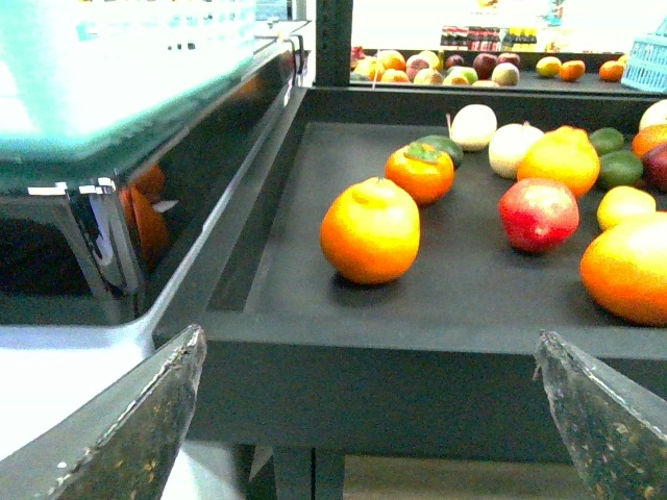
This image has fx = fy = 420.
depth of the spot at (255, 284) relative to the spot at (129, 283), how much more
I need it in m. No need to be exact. 0.16 metres
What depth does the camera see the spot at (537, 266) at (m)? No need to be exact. 0.41 metres
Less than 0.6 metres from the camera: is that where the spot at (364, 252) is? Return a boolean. true
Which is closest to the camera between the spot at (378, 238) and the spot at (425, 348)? the spot at (425, 348)
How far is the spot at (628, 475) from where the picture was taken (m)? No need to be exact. 0.07 metres
